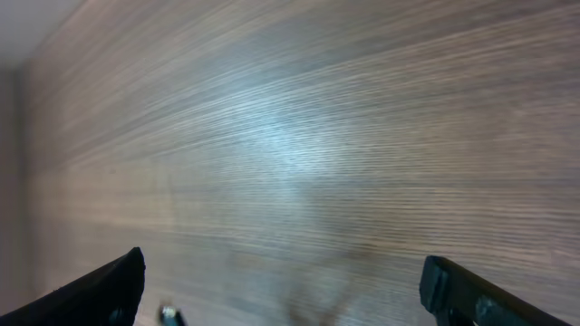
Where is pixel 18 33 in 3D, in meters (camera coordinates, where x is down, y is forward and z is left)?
(-0.259, 0.584, 0.537)

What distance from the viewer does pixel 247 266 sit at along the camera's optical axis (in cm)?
30.6

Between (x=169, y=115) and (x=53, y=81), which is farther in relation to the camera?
(x=53, y=81)

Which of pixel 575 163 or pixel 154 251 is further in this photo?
pixel 154 251

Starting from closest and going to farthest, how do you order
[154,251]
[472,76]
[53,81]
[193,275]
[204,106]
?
[472,76]
[204,106]
[193,275]
[154,251]
[53,81]

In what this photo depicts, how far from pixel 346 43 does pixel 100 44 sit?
43.5 cm

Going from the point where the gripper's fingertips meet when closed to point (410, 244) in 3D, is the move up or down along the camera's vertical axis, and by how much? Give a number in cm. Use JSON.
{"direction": "down", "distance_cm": 2.5}

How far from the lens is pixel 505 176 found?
0.178 m

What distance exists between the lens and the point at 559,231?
0.165 m

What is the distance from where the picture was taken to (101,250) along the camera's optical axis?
50.5cm

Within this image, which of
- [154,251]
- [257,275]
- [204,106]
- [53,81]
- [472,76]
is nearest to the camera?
[472,76]

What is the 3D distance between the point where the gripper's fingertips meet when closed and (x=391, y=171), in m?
0.148

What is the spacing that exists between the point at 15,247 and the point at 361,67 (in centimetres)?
93.8

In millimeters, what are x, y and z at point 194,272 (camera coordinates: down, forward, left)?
(134, 358, 113)

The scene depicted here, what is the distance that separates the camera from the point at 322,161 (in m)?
0.250

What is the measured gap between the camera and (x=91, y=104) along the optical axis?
1.647 ft

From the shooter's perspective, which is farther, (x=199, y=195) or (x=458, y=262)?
(x=199, y=195)

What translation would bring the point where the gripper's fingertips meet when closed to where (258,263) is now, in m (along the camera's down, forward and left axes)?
(0.068, 0.202, 0.028)

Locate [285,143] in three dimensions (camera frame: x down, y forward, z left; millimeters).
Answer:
(-17, 271, 1)

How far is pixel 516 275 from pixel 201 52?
34.3 cm

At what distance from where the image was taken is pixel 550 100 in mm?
165

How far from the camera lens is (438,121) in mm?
198

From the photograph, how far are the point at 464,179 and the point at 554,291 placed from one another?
7.7 cm

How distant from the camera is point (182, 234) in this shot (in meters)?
0.368

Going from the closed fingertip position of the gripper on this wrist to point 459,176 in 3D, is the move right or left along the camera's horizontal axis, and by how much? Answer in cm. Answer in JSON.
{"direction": "right", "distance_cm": 11.4}

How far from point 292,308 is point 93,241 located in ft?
1.399
